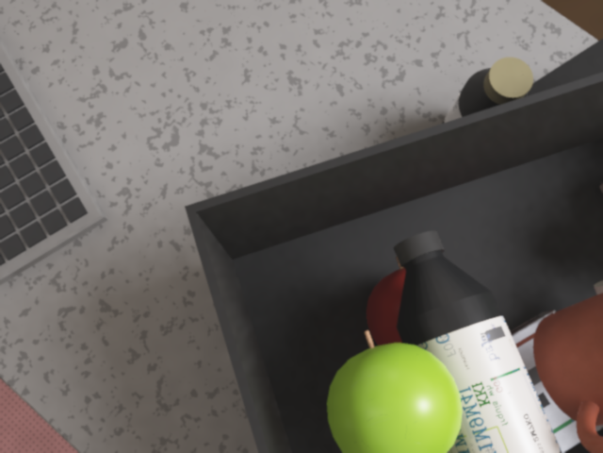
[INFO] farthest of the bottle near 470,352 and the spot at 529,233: the spot at 529,233
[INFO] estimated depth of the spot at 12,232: 48.6 cm
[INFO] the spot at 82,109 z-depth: 52.4 cm
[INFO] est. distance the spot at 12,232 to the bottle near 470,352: 37.1 cm
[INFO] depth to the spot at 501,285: 48.4 cm
